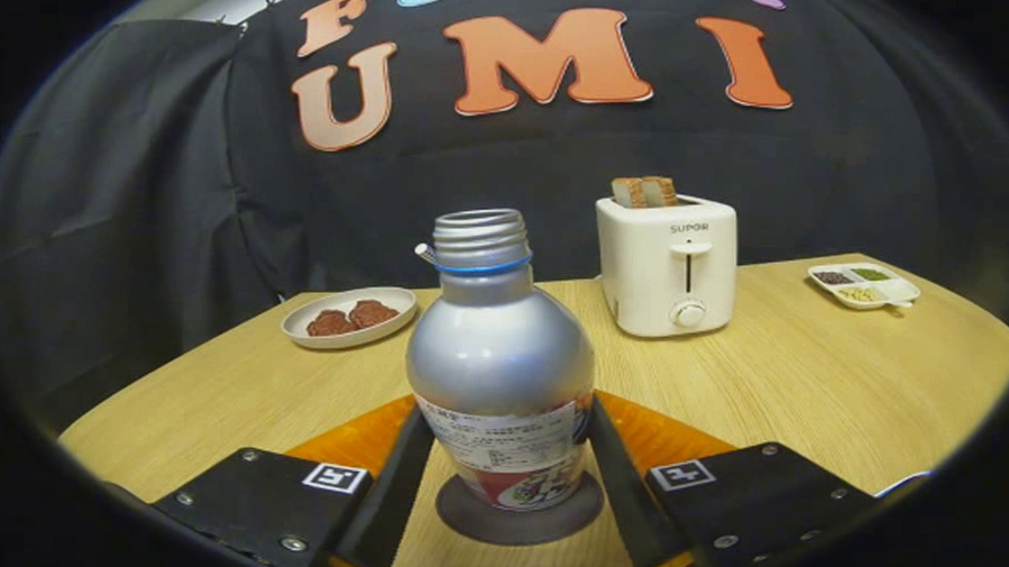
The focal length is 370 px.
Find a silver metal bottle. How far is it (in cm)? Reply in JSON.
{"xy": [502, 353], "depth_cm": 10.6}
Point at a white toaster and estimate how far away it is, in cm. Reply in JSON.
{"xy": [666, 246], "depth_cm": 31.7}
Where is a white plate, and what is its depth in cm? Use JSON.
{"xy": [392, 296], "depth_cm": 61.6}
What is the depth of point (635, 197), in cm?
39.3
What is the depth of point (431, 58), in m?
0.65
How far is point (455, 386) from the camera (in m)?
0.11
